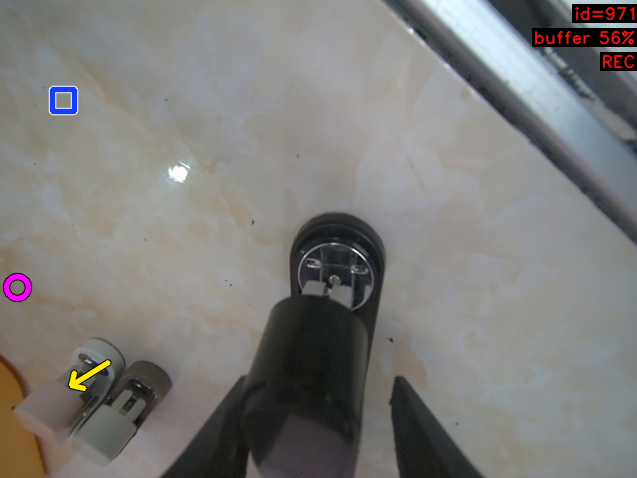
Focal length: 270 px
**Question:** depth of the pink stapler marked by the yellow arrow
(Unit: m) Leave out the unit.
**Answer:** 0.14

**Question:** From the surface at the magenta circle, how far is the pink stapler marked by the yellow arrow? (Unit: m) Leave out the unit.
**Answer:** 0.07

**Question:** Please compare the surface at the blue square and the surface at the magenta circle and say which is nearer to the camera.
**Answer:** surface at the blue square

